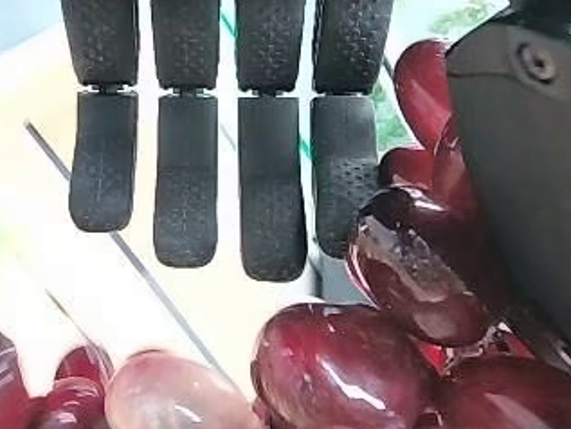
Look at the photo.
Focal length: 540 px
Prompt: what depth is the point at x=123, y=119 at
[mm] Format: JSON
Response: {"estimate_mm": 124}

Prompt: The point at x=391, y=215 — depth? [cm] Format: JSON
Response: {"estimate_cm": 9.3}

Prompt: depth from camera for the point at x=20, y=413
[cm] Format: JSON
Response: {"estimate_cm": 9.9}

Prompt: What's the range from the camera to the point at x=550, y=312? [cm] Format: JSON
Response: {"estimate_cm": 9.3}

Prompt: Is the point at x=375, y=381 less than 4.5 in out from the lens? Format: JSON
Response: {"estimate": true}

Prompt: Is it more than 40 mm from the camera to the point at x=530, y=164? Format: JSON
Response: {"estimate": true}

